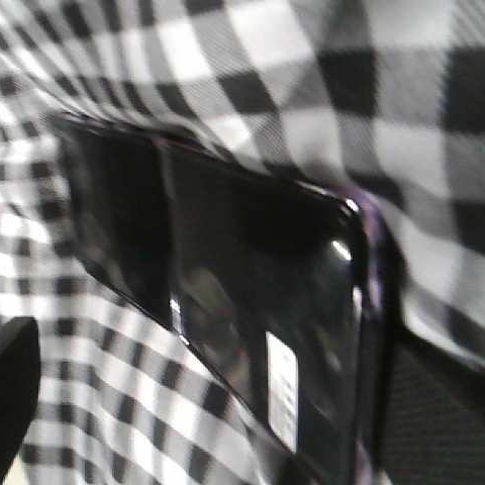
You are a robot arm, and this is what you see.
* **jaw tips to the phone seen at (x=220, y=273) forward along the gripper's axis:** 0.8 in
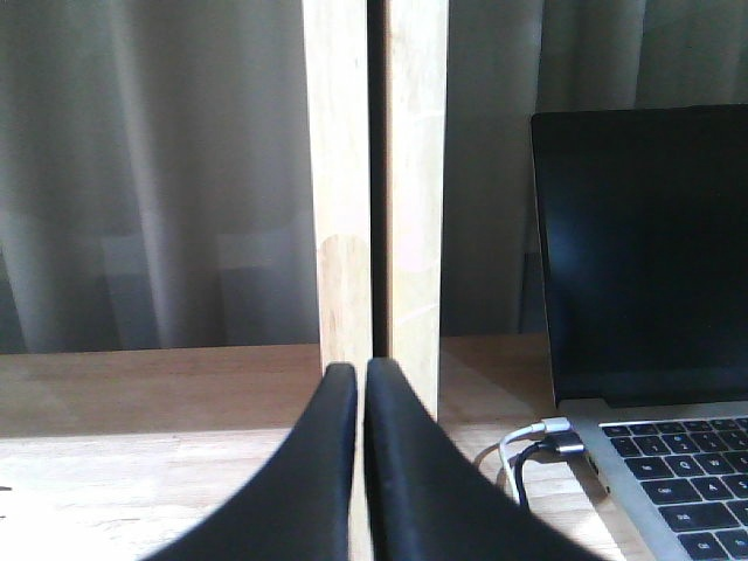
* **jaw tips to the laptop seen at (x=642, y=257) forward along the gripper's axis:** 11.6 in
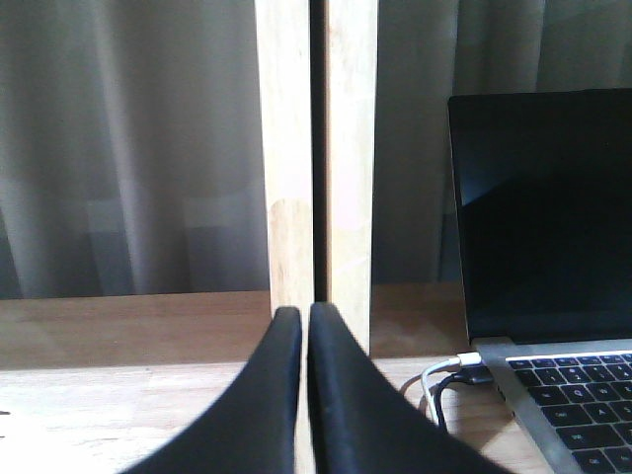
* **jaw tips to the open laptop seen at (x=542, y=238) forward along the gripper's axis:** 11.3 in
